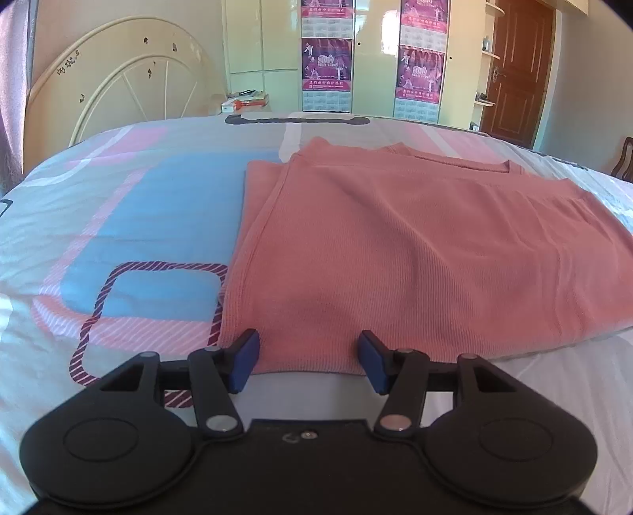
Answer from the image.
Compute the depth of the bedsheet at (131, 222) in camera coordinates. Approx. 22.9 cm
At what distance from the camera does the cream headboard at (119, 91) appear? Approx. 72.8 cm
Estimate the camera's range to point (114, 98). Approx. 71.3 cm
